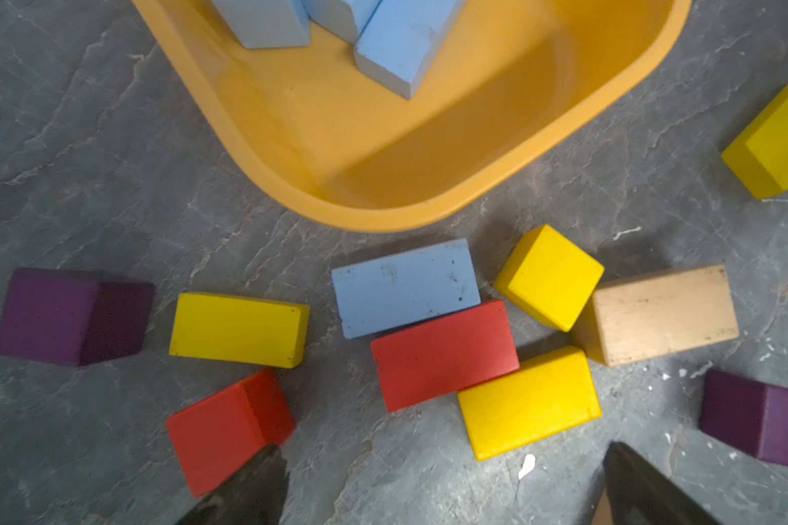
The forward offset of the purple block near column 75, row 316 from the gripper's fingertips along the approach axis is 38 millimetres.
The arm brings its fingertips to the light-blue block near column 411, row 287 by translating the gripper 14 millimetres left, 11 millimetres up and 64 millimetres forward.
With respect to the gripper tips, the lateral displacement of the red block near column 234, row 423 is 76 millimetres left.
Along the gripper's pointing direction, the red block near column 234, row 423 lies ahead of the fingertips by 23 millimetres.
Compared with the jaws, the yellow block near column 533, row 403 is off to the right.
From the hand's current position, the purple block near column 75, row 316 is to the left.
